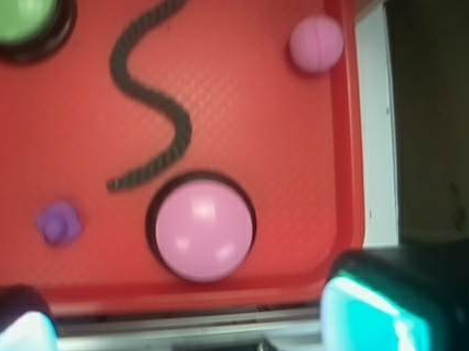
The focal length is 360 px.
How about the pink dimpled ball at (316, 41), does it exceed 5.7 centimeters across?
no
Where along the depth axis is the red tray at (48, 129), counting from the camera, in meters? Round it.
Looks like 0.28 meters.
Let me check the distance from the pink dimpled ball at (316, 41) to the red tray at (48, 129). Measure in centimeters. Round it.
Just about 22 centimeters.
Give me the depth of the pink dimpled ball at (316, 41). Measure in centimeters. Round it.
It's 26 centimeters away.
